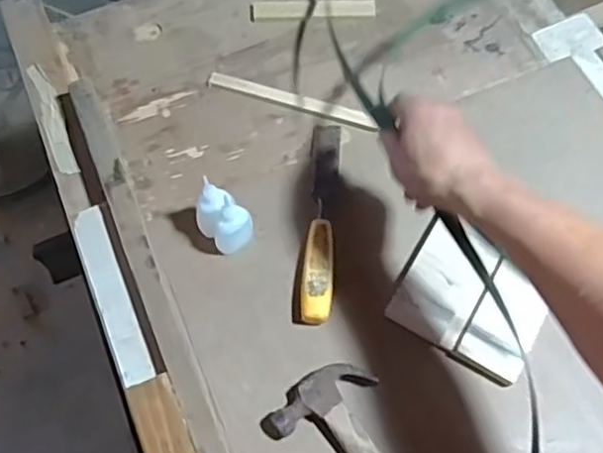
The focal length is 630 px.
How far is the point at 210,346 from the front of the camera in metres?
0.627

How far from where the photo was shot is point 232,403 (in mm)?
606

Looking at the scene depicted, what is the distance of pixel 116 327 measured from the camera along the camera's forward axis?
60.4 centimetres

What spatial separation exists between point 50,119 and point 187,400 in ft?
1.237

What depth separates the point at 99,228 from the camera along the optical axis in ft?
2.140

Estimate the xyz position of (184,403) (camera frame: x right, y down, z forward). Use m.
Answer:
(-0.102, 0.155, 0.552)

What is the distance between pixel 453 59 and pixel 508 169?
0.528ft

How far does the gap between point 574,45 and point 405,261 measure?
38.7cm

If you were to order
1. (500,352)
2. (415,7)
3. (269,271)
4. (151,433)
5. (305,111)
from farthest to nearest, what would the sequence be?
(415,7), (305,111), (269,271), (500,352), (151,433)

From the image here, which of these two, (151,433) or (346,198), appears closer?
(151,433)

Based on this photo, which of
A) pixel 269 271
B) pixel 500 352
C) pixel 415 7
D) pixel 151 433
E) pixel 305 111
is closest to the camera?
pixel 151 433

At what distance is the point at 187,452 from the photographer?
0.533 meters

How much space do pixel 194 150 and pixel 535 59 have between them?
442 mm

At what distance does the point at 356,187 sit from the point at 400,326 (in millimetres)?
167

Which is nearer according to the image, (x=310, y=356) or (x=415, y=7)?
(x=310, y=356)

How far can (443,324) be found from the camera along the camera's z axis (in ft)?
2.039

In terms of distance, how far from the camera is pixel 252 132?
74.5cm

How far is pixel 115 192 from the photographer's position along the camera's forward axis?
642mm

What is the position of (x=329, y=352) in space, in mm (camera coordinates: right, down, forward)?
(28, 125, 623)

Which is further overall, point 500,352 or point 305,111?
point 305,111

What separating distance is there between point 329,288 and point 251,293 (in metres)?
0.082

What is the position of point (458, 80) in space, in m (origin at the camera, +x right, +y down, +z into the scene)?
(0.198, -0.183, 0.781)

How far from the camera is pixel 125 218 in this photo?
63.1 centimetres
